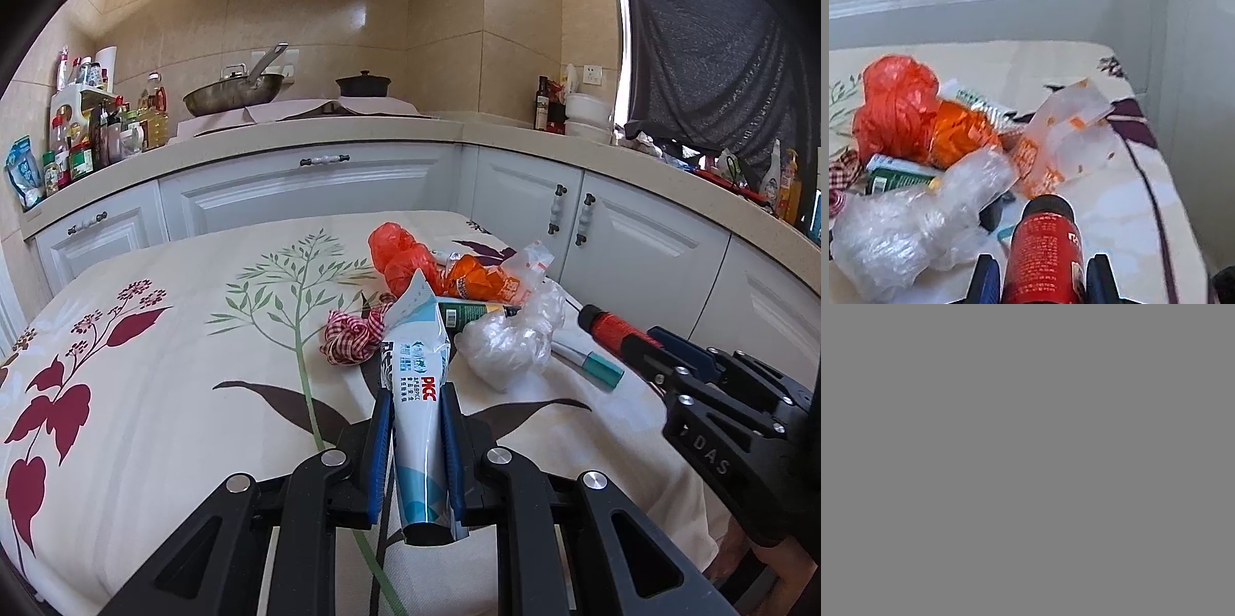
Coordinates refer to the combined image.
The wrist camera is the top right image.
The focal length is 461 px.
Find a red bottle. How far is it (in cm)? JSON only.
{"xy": [1044, 273], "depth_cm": 11.5}
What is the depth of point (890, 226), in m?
0.170
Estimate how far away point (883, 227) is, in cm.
17.0
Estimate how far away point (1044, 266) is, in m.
0.118
